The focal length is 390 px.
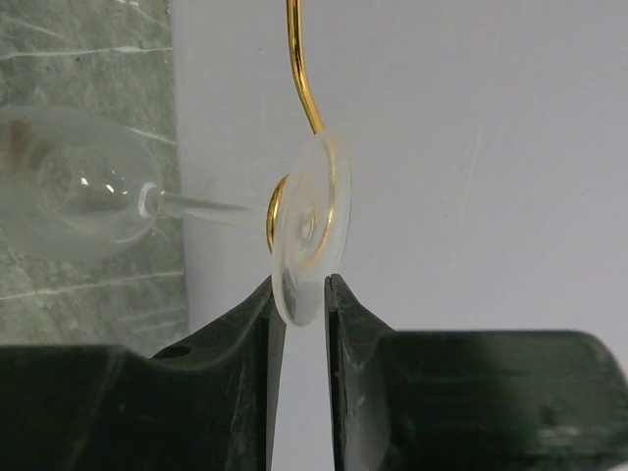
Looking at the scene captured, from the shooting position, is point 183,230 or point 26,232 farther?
point 183,230

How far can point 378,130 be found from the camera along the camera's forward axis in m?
0.306

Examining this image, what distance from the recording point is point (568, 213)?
259 millimetres

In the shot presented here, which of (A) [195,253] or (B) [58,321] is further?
(A) [195,253]

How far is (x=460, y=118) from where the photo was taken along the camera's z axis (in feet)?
0.904

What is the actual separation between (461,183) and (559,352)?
26.9 cm

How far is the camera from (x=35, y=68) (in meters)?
0.277

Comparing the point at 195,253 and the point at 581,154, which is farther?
the point at 195,253

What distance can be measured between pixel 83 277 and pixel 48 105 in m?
0.148

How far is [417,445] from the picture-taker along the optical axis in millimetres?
35

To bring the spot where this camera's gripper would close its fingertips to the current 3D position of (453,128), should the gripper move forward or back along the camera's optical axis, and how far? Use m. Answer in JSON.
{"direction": "forward", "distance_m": 0.130}

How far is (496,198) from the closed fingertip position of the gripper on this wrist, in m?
0.187

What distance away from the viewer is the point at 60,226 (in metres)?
0.310

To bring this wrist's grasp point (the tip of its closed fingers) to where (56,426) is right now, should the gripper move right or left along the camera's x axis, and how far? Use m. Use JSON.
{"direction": "left", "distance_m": 0.018}

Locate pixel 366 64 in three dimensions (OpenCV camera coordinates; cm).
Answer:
(3.5, -13.0, 29.6)

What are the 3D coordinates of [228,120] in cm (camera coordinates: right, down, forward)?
(-9.0, -10.8, 37.1)

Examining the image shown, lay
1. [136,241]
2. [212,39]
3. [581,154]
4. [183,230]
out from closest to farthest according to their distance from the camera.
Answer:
1. [581,154]
2. [212,39]
3. [136,241]
4. [183,230]

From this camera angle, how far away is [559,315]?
27.7cm

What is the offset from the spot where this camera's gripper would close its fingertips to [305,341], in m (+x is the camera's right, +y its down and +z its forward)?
(-0.013, 0.096, 0.250)

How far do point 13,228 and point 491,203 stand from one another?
0.355 m

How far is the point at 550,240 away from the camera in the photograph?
10.54 inches

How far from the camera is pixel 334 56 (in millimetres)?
307

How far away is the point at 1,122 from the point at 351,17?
0.262 meters

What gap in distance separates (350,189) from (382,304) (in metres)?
0.106

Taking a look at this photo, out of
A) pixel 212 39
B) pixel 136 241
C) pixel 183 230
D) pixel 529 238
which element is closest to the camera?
pixel 529 238

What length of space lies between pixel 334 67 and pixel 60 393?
315mm

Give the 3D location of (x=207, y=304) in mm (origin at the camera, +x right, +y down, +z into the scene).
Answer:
(-135, 85, 458)
